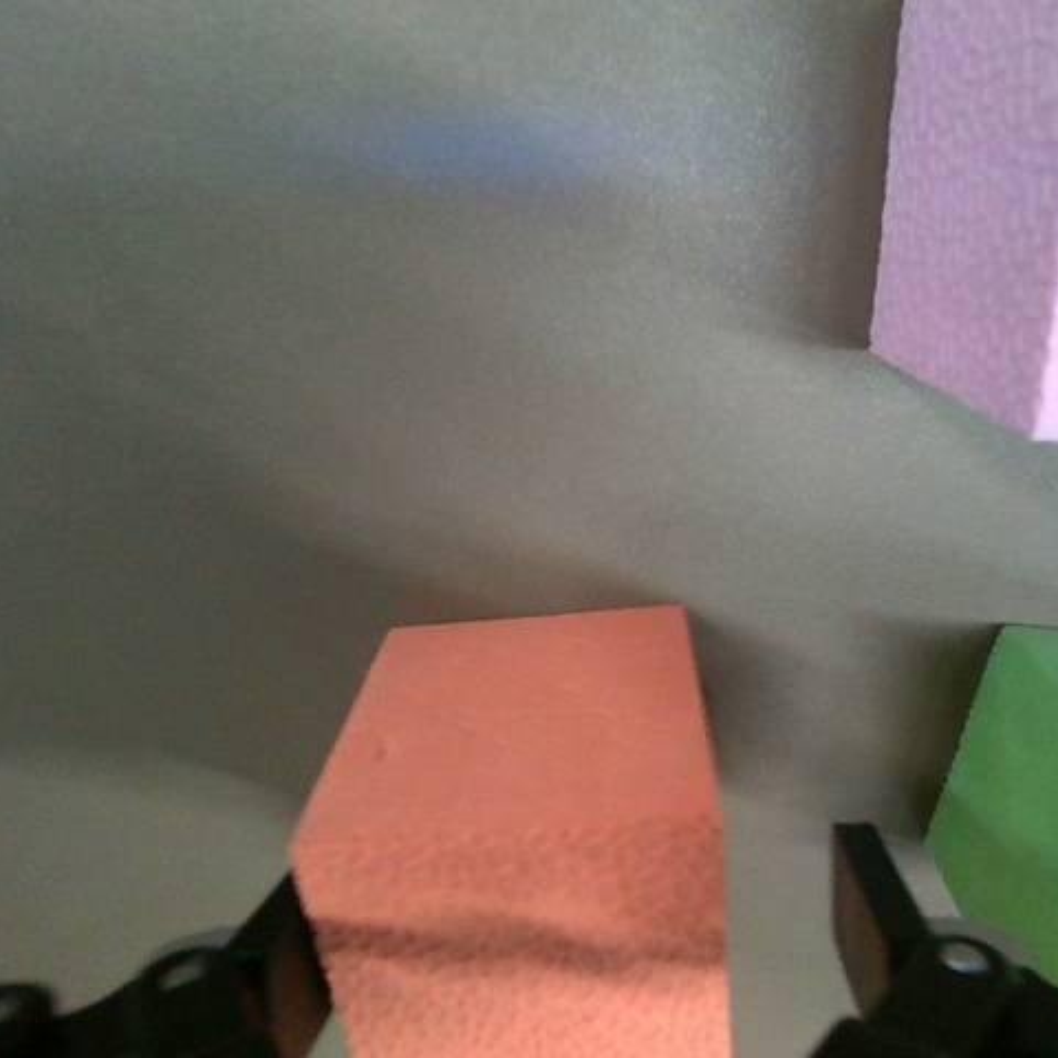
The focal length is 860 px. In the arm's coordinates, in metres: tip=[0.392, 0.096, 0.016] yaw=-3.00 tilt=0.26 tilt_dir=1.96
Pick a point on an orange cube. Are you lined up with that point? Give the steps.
Orange cube: pixel (525, 818)
Spot straight below the gripper: (601, 842)
Error right in the image ≈ -0.010 m
Error up in the image ≈ 0.039 m
Image right, in the arm's axes = (cos(yaw), sin(yaw)) = (cos(-3.00), sin(-3.00)) = (-0.990, -0.141)
Image up, in the arm's axes = (-sin(yaw), cos(yaw)) = (0.141, -0.990)
Move = error right × image right + error up × image up = -0.010 × (-0.990, -0.141) + 0.039 × (0.141, -0.990) = (0.015, -0.037) m
New position = tip + move = (0.392, 0.096) + (0.015, -0.037) = (0.407, 0.059) m
Distance to move = √(0.015² + (-0.037)²) = 0.040 m
Lined up (within 0.02 m)? 0.040 ≥ 0.02, so no
